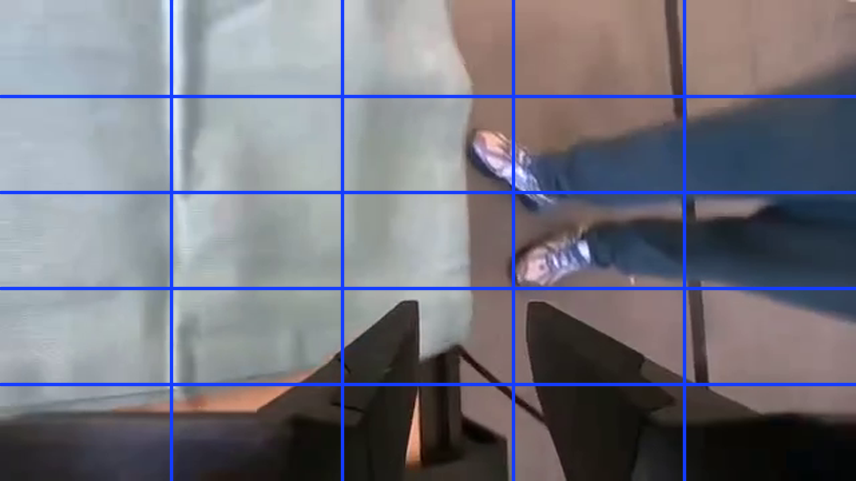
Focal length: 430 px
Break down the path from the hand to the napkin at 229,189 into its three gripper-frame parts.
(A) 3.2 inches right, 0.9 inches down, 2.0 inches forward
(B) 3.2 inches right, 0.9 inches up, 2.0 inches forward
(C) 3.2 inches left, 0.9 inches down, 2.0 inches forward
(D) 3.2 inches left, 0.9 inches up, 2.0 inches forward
D
